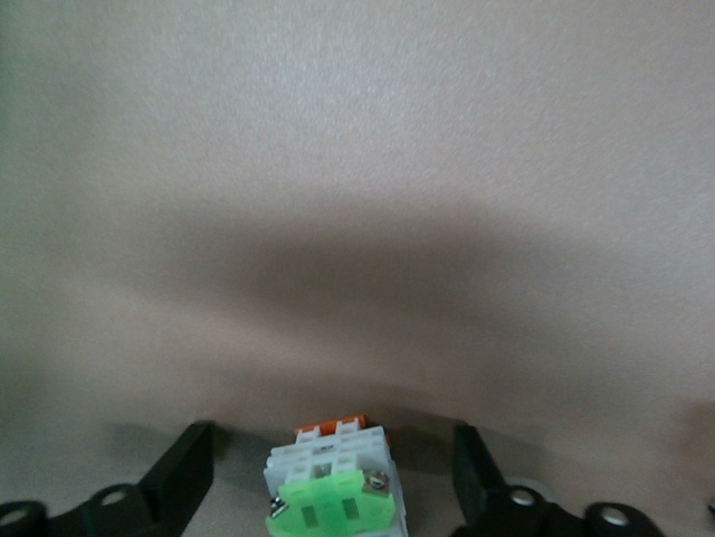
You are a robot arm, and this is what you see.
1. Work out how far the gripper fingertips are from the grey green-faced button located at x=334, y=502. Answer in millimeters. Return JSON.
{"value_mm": 42}
